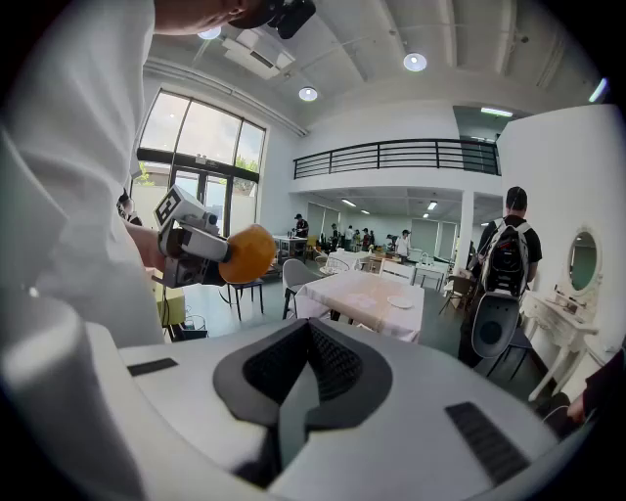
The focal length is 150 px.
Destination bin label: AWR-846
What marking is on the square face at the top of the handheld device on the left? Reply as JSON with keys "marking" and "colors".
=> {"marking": "square fiducial-style tag", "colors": ["black", "white"]}
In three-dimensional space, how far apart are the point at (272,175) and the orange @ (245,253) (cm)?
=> 550cm
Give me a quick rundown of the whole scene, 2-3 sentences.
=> A fisheye view looks over a gripper into a bright, high-ceilinged room with tables, chairs and a railed upper level. Someone in white is close on the left next to a handheld device and a rounded orange object. Several other people are around the room, including one on the right wearing a backpack.
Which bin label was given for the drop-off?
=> The destination bin label is AWR-846.
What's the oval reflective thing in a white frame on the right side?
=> A vanity mirror
